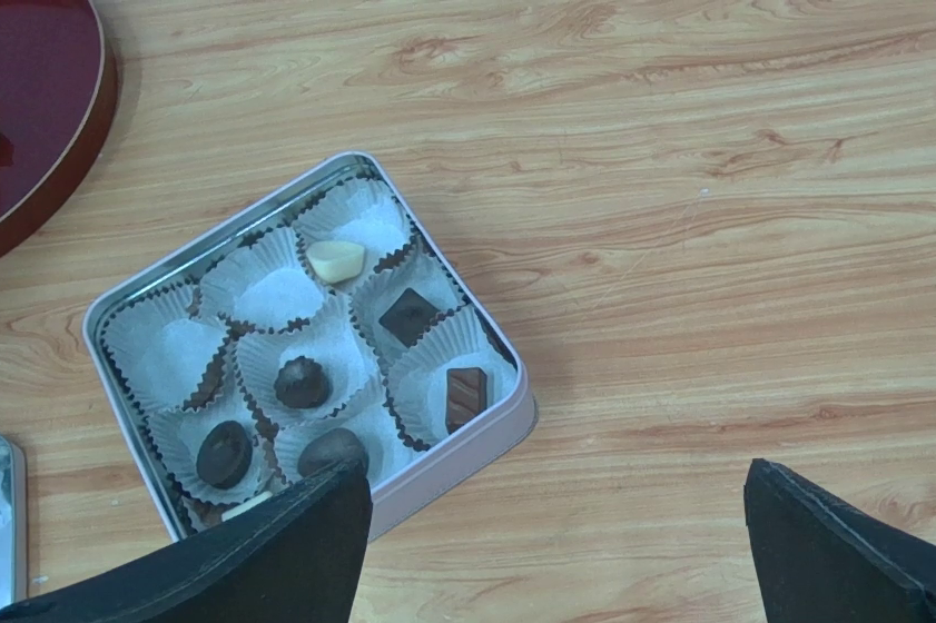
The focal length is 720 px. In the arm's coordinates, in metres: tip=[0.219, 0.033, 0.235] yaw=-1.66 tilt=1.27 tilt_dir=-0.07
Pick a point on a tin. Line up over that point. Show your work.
Tin: pixel (456, 471)
Where the gripper would land: (598, 604)
Offset right in the image ~ -0.069 m
Offset up in the image ~ 0.065 m
Image right, in the arm's axes = (cos(yaw), sin(yaw)) = (cos(-1.66), sin(-1.66)) = (-0.089, -0.996)
Image up, in the arm's axes = (-sin(yaw), cos(yaw)) = (0.996, -0.089)
Move = offset right * image right + offset up * image up = -0.069 * (-0.089, -0.996) + 0.065 * (0.996, -0.089) = (0.071, 0.063) m
New position = tip + move = (0.219, 0.033) + (0.071, 0.063) = (0.290, 0.096) m
Distance to move = sqrt(0.071**2 + 0.063**2) = 0.095 m
Lined up before moving (within 0.02 m)? 0.095 >= 0.02, so no
